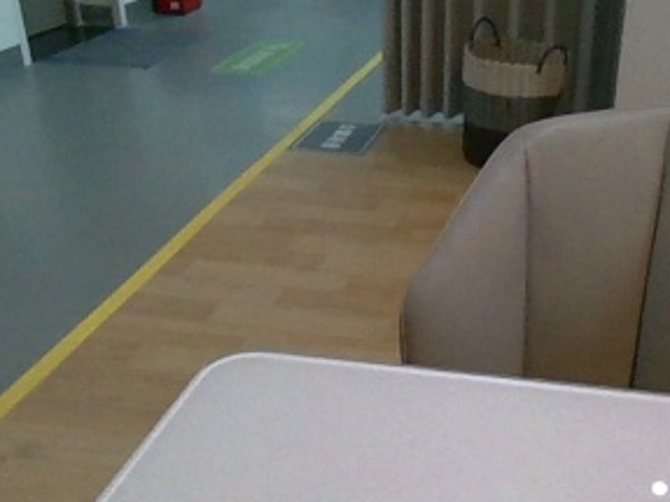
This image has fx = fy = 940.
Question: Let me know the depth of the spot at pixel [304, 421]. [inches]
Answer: Somewhere near 30.2 inches.

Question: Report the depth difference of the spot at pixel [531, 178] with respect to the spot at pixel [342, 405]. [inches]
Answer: Just about 6.0 inches.

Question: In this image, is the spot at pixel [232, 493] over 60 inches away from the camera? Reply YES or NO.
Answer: NO

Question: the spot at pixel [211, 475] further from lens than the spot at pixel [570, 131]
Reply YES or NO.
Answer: NO

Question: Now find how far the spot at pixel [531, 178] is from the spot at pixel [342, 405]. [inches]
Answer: They're about 12.5 inches apart.

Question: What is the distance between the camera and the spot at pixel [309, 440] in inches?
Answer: Close to 29.1 inches.

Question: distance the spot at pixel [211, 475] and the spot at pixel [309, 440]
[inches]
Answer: Looks like 3.2 inches.

